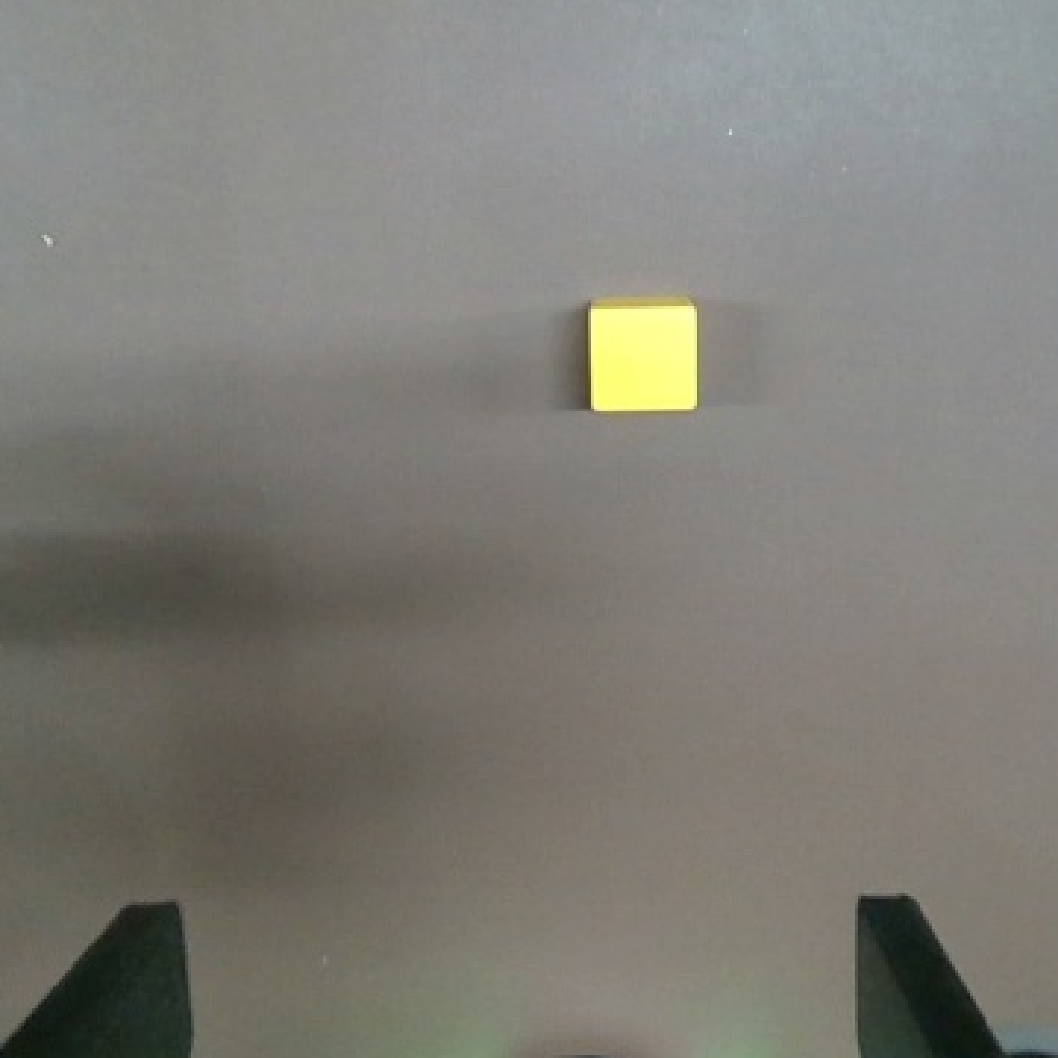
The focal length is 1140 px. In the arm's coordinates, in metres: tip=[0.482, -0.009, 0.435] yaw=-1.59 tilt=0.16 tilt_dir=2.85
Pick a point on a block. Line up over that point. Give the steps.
Block: pixel (642, 362)
Going straight down, the gripper lands at: (602, 408)
Error right in the picture ~ 0.019 m
Error up in the picture ~ 0.022 m
Picture right, in the arm's axes = (cos(yaw), sin(yaw)) = (cos(-1.59), sin(-1.59)) = (-0.019, -1.000)
Picture up, in the arm's axes = (-sin(yaw), cos(yaw)) = (1.000, -0.019)
Move = error right * picture right + error up * picture up = 0.019 * (-0.019, -1.000) + 0.022 * (1.000, -0.019) = (0.022, -0.019) m
Goal = tip + move = (0.482, -0.009) + (0.022, -0.019) = (0.504, -0.028) m
Length of the move = sqrt(0.022**2 + (-0.019)**2) = 0.029 m
Lined up before moving (within 0.02 m)? 0.029 >= 0.02, so no
